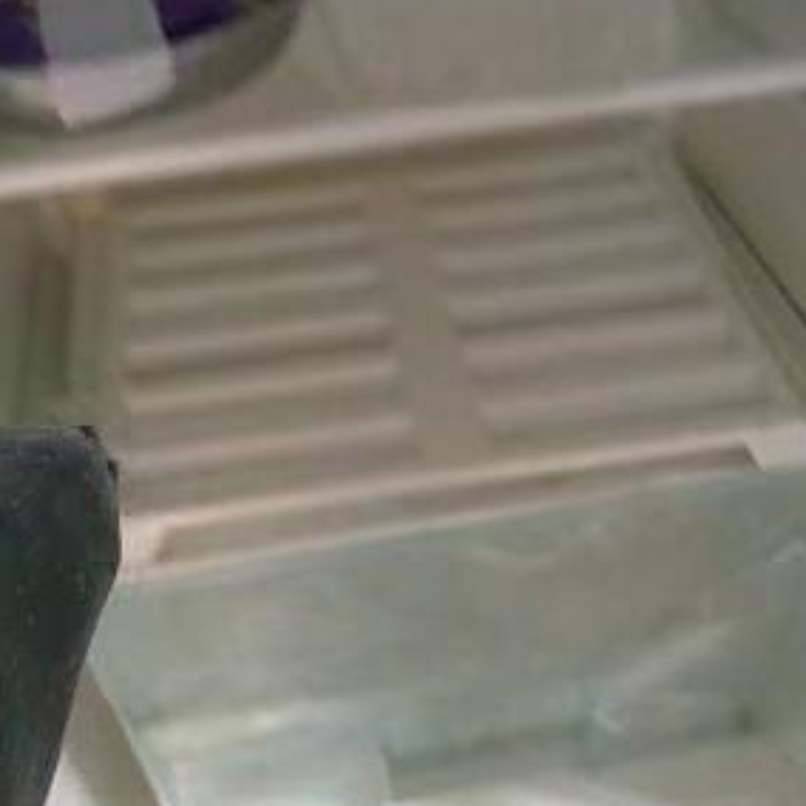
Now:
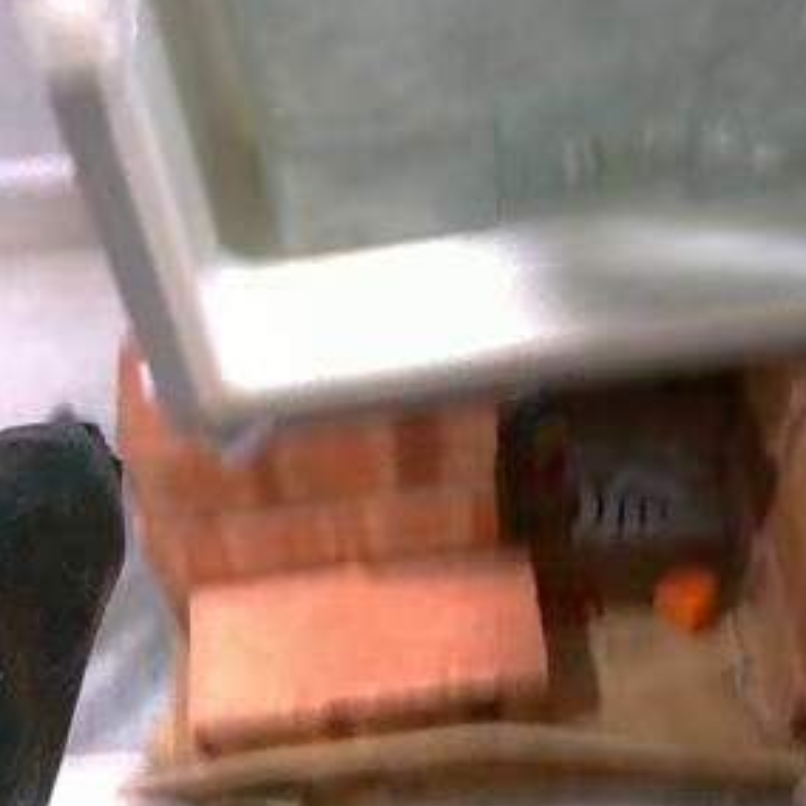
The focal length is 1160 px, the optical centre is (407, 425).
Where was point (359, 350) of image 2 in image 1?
out of view
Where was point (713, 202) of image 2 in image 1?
[603, 768]
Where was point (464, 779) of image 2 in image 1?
out of view
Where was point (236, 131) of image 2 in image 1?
[127, 762]
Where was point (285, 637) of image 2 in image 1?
out of view
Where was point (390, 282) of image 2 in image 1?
out of view
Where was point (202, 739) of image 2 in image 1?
out of view
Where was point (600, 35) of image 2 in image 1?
[489, 663]
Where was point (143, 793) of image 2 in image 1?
out of view
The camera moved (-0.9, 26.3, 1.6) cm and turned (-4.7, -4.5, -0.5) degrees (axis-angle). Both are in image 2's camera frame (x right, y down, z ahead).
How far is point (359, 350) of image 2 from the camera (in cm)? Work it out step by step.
In image 1: out of view, so can't triangulate
Depth ≈ 58.7 cm
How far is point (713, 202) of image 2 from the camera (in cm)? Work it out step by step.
In image 1: (603, 768)
Lens distortion: small
With the camera's turn undone = (603, 768) rotated by (4.7, 4.5, 0.5) degrees = (691, 673)
Parallax in y = 673 − 202 = 471 px
Pixels from centre = 673 − 425 = 248 px
Depth = (focal length × move down − pixels from centre × move ahead) ÷ parallax = (1160 × 26.3 − 248 × 1.6) ÷ 471 = (30508 − 396.8) ÷ 471 = 30111.2 ÷ 471 = 63.9 cm
